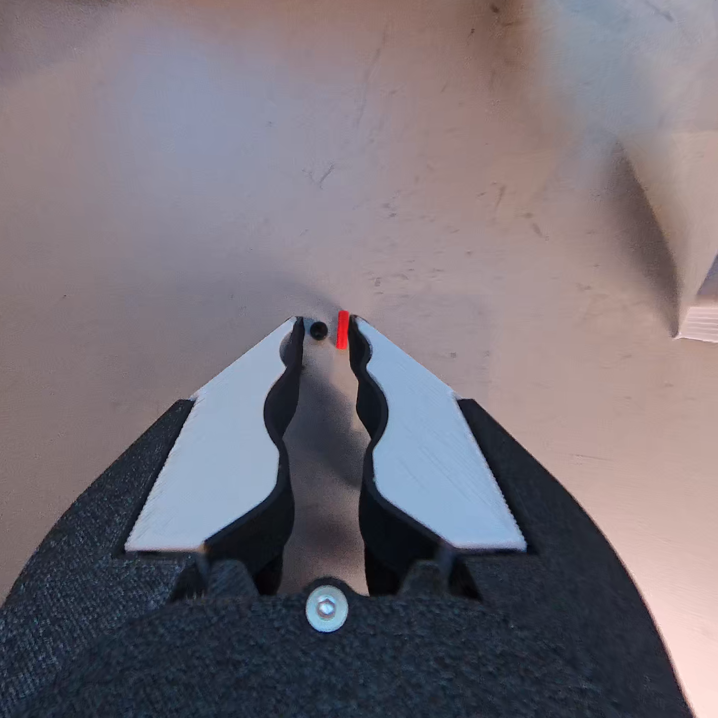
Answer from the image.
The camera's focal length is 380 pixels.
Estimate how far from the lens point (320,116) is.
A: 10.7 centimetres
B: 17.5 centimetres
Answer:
B
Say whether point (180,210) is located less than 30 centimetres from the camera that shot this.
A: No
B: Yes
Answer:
B
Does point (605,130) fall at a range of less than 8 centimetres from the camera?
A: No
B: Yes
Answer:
A
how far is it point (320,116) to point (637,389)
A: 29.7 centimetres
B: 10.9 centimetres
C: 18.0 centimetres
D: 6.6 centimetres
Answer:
C
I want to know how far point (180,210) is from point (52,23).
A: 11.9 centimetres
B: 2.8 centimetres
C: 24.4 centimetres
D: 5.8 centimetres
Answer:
A
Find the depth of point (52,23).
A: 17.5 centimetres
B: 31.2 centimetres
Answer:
A
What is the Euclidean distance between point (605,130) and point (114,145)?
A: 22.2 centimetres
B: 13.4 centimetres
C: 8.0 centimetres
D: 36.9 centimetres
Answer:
A
